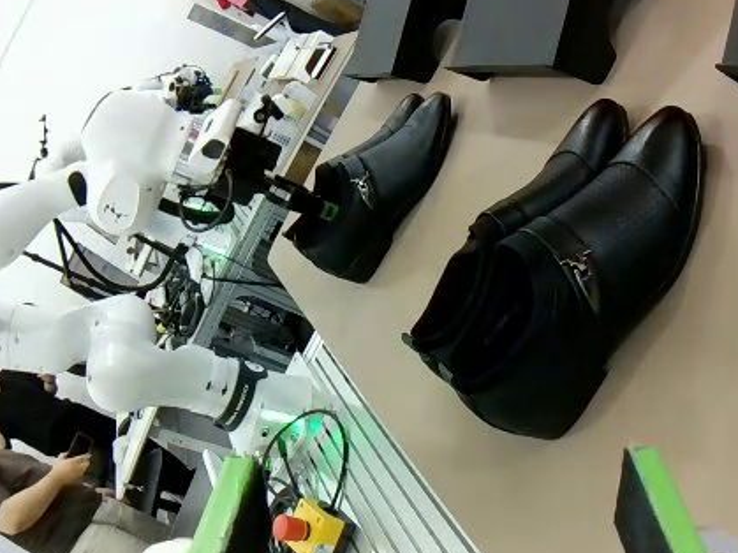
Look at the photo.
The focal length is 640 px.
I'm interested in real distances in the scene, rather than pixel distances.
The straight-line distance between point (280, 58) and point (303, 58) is 29 centimetres.
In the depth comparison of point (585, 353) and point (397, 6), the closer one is point (585, 353).
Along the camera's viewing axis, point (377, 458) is 87 centimetres out.
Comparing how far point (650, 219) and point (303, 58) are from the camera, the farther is point (303, 58).
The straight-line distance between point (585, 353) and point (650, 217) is 10 centimetres.
